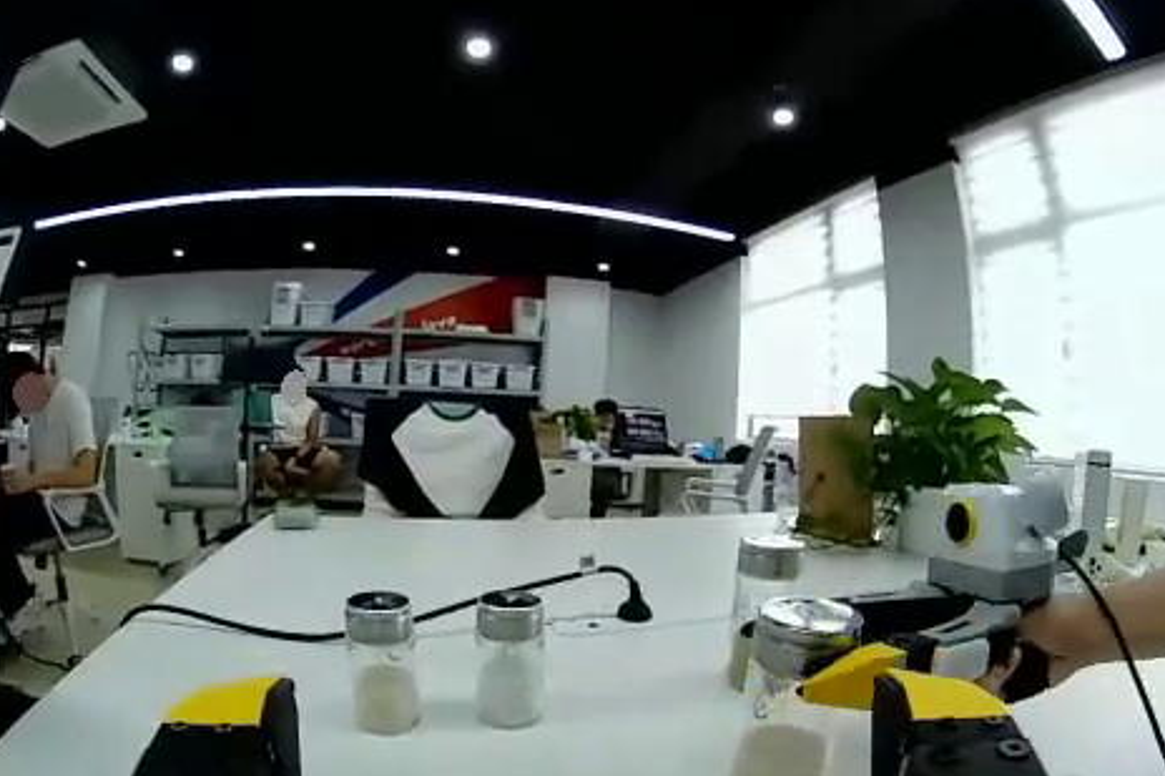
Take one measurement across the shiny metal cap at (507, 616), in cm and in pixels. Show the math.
Actual size ~ 4.1 cm
Endpoints: (478, 616), (543, 616)
Apparent size = 543 - 478 = 65 px
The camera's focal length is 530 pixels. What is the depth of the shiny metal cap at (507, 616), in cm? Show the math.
Depth = focal length * actual size / apparent size = 530 * 4.1 / 65 = 33.4 cm
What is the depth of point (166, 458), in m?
2.299
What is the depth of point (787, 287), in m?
3.641
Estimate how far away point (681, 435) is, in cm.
516.5
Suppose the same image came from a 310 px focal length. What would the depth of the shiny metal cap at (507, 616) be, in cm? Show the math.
Depth = focal length * actual size / apparent size = 310 * 4.1 / 65 = 19.6 cm
